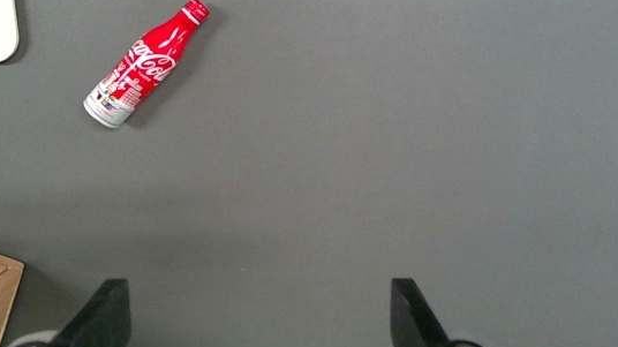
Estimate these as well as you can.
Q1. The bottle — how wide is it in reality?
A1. ~51 millimetres.

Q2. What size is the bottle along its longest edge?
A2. ~191 millimetres.

